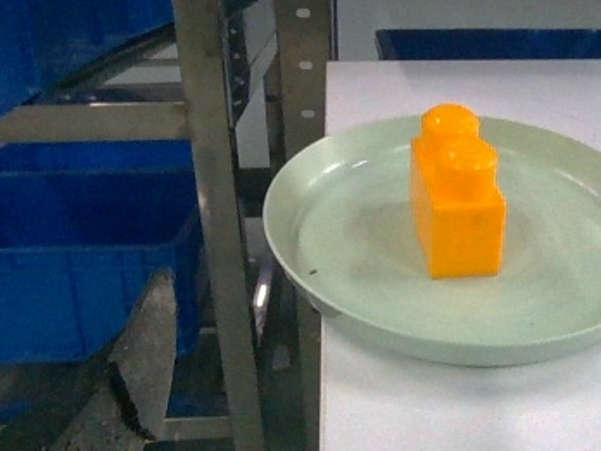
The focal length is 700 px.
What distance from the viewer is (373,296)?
295mm

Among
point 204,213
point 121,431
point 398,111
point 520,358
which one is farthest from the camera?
point 204,213

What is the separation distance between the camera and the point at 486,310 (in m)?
0.285

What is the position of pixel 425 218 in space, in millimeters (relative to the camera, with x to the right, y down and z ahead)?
(55, -3, 301)

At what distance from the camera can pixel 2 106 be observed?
584 millimetres

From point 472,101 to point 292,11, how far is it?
0.727ft

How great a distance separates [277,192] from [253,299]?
1.668 feet

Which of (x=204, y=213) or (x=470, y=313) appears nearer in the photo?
(x=470, y=313)

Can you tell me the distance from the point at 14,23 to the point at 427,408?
19.20 inches

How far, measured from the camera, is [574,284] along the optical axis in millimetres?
293

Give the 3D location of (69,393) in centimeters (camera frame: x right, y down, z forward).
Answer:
(-2.7, 2.0, 8.8)

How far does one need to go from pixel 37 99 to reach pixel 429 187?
1.667 feet

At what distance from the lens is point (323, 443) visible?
247 mm

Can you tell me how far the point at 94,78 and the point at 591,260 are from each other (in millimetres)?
609

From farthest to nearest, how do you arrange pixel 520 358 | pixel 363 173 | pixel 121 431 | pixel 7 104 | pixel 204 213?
pixel 204 213
pixel 7 104
pixel 363 173
pixel 520 358
pixel 121 431

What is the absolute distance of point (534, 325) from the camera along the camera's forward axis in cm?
27.3

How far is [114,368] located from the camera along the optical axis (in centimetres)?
8.9

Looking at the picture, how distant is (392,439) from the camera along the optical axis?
0.804 ft

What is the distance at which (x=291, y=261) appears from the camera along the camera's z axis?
0.305m

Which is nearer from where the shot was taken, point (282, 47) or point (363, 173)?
point (363, 173)

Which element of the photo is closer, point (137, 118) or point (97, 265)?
point (137, 118)

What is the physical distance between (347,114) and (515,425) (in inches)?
10.15

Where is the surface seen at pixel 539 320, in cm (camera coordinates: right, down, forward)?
(9.7, 3.9, 27.5)
